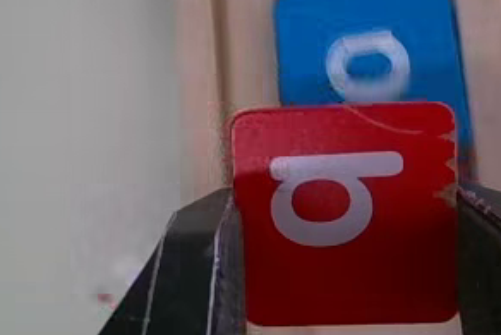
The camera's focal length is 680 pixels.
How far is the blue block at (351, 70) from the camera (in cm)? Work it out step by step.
Real size ≈ 3.1 cm
Endpoints: (278, 77), (461, 61)
Apparent size = √((461 − 278)² + (77 − 61)²) = 184 px
Depth = focal length × real size / apparent size = 680 × 3.1 / 184 = 11.5 cm
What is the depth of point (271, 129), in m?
0.09
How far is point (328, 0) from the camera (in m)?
0.12
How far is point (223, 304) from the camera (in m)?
0.07
